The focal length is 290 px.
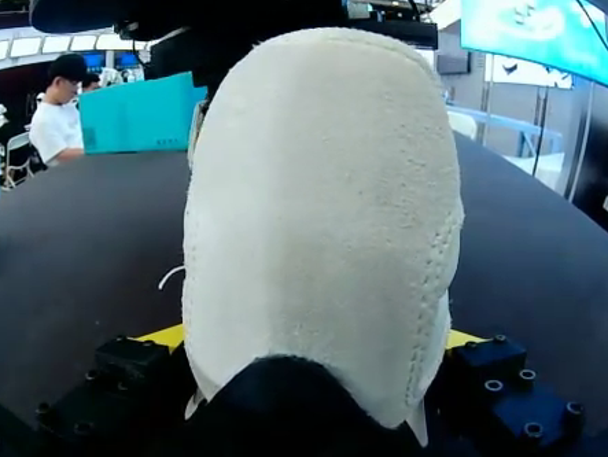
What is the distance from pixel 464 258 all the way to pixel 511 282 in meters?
0.042

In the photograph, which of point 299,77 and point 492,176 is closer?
point 299,77

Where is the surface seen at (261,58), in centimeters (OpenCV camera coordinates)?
(-1.1, -4.1, 6.1)

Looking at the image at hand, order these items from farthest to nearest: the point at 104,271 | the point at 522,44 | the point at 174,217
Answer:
the point at 522,44 → the point at 174,217 → the point at 104,271

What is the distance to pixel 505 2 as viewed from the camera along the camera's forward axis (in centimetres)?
93.0

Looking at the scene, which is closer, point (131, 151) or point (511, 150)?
point (131, 151)

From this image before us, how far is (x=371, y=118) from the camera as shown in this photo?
0.190ft

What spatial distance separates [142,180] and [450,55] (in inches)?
250.75

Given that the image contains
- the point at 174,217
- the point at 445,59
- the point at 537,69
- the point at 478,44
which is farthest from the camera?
the point at 445,59

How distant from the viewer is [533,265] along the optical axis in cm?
18.3

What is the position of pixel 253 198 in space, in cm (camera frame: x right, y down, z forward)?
(-1.1, -0.6, 6.2)

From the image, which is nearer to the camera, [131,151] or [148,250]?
[148,250]

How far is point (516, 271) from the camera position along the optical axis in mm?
179

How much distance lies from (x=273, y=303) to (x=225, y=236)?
0.061 feet

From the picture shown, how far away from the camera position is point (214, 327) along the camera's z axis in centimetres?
6.5

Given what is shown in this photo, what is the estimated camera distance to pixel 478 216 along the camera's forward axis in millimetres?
264

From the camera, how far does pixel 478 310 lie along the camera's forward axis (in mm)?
147

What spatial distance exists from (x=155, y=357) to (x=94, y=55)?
7647mm

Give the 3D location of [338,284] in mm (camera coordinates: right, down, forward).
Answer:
(7, 12, 59)

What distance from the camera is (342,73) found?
0.058 metres

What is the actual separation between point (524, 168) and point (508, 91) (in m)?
2.651

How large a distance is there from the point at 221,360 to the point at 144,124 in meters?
0.525

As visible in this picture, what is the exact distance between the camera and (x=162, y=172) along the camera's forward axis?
0.363 meters
